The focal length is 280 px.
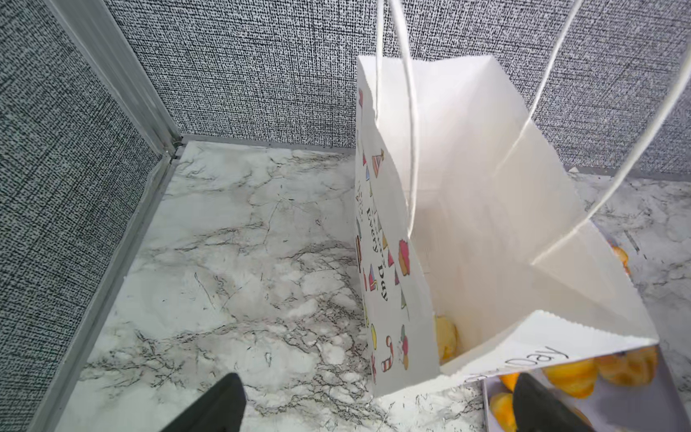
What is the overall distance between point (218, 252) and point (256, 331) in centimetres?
12.9

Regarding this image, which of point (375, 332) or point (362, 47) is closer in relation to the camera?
point (375, 332)

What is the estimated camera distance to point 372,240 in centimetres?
22.9

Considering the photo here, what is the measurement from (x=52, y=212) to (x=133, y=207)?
0.128 m

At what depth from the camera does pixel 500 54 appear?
42.0cm

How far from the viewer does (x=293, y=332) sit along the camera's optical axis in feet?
1.208

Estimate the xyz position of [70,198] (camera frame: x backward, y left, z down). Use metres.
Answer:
(-0.418, 0.367, -0.021)

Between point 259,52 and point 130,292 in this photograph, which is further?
point 259,52

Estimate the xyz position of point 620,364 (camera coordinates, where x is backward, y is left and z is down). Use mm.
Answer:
(-315, -364, 183)

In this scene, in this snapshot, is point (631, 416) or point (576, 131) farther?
point (576, 131)

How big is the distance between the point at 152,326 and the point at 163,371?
0.189ft

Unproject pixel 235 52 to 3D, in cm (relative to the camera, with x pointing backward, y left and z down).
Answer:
(-45.7, 16.4, -23.3)

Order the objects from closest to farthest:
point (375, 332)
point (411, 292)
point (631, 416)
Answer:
point (411, 292) < point (375, 332) < point (631, 416)

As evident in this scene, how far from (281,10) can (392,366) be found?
0.442m

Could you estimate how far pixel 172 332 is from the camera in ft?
1.215

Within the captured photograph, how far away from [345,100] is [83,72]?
369 mm

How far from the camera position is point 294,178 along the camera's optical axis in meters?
0.503

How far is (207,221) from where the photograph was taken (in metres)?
0.456

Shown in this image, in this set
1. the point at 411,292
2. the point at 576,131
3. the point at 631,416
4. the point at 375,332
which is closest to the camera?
the point at 411,292

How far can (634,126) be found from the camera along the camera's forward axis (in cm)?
48.2

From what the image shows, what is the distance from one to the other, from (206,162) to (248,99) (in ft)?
0.417

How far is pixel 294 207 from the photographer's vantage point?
1.543 feet

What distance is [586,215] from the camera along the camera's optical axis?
0.477 feet
